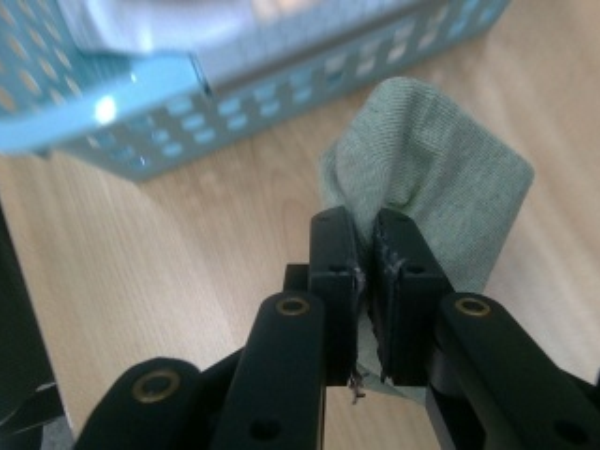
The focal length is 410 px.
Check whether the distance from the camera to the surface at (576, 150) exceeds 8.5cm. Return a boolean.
True

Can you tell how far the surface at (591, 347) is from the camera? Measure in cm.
16.8cm

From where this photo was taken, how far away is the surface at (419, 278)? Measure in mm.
76mm

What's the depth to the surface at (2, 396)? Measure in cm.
23.9cm

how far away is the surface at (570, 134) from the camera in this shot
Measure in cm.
18.2cm

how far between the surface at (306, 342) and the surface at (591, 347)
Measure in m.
0.166m

